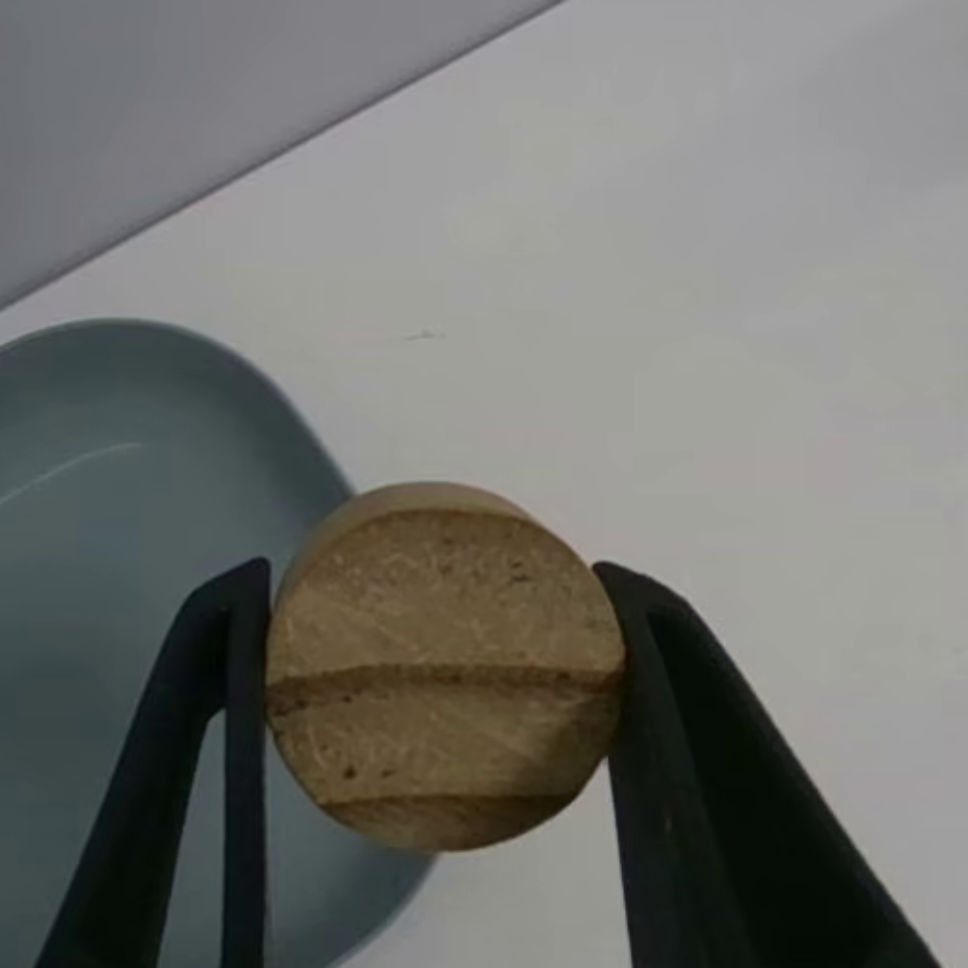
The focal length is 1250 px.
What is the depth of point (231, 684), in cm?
10.6
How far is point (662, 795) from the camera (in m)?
0.092
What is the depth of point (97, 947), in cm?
8.2
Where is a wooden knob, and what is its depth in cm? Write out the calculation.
Pixel: (441, 645)
Edge pixels: (444, 484), (444, 849)
Apparent size = 849 - 484 = 365 px
Physical size ≈ 3.2 cm
Distance from the camera = focal length · physical size / apparent size = 1250 · 3.2 / 365 = 11.0 cm
